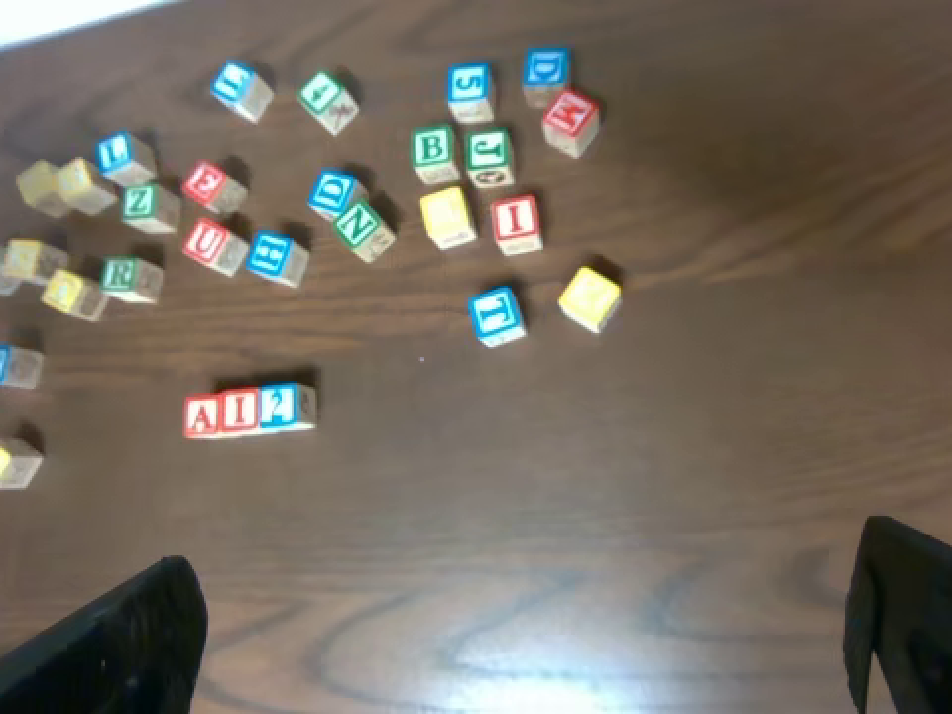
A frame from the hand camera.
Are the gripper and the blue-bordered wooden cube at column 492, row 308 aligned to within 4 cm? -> No.
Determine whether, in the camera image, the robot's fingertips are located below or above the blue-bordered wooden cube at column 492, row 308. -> Below.
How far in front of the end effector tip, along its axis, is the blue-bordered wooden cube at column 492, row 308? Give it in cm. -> 34.0 cm.
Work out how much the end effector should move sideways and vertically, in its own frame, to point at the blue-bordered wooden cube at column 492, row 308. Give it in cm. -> Left by 1.1 cm, down by 8.2 cm.
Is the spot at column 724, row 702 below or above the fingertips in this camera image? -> Below.
